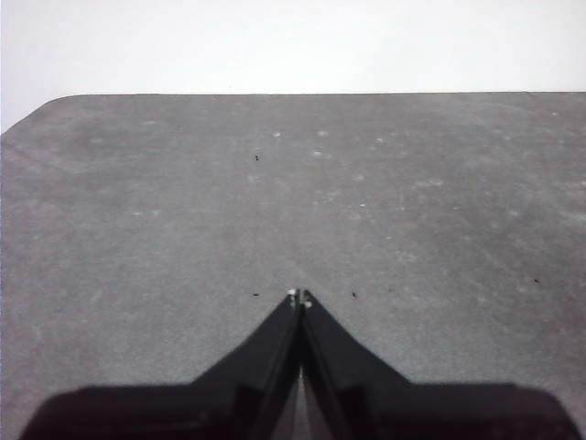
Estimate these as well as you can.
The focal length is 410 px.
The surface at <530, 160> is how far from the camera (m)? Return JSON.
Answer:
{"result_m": 0.522}
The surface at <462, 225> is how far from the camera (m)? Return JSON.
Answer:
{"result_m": 0.394}
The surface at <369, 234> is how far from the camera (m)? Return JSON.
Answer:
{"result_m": 0.379}
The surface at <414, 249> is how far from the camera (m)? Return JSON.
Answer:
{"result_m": 0.360}
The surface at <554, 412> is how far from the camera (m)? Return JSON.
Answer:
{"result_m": 0.053}
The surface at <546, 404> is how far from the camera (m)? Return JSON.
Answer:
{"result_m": 0.054}
